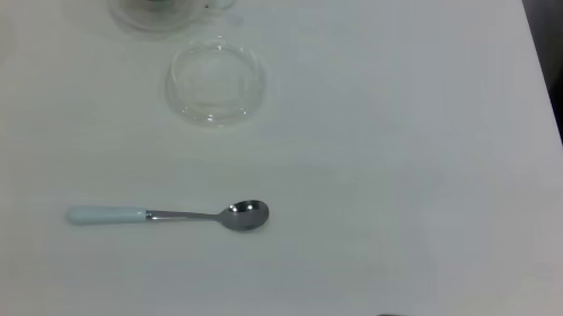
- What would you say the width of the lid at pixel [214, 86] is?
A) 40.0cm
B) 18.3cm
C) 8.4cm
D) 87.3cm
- C)
